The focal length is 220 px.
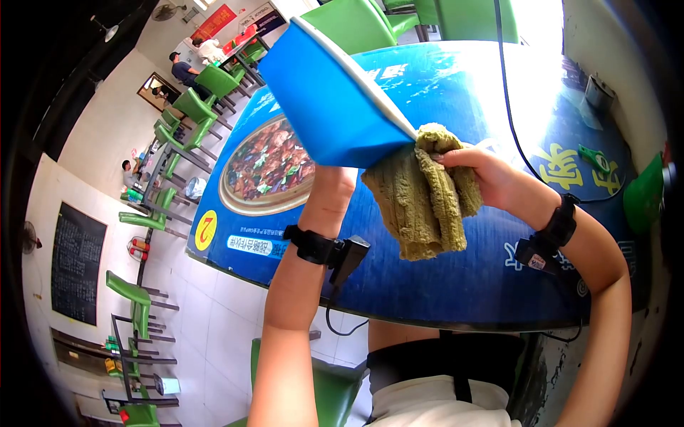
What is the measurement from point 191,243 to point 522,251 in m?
0.791

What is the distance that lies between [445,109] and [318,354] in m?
1.231

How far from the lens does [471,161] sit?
7.21 inches

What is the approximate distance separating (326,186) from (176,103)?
297.4 centimetres

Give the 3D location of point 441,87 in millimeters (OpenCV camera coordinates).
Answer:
(216, -289, 383)

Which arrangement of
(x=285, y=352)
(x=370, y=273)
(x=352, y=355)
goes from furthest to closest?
(x=352, y=355) → (x=370, y=273) → (x=285, y=352)

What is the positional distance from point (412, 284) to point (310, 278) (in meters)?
0.139

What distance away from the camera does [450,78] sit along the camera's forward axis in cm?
38.1

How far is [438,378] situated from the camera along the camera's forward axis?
0.322 metres

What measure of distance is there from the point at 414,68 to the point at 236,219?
0.581 meters

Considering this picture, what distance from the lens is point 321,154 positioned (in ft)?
0.536

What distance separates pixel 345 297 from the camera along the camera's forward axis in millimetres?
316

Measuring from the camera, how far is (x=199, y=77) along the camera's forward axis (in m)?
1.849

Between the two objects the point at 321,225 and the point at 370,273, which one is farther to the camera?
the point at 370,273

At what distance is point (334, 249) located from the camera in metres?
0.292

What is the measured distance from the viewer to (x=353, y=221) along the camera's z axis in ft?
1.157

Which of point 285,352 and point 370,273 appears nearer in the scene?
point 285,352

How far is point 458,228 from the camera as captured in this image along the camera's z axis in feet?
0.615

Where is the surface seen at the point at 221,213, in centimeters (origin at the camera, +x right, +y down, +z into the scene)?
(-33.3, -1.7, 53.8)

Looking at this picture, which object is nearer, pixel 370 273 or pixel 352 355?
pixel 370 273

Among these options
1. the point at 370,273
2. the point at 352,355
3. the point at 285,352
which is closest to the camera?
the point at 285,352

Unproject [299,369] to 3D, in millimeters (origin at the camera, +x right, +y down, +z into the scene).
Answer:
(-58, 200, 237)

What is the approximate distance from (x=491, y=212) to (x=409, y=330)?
0.322m
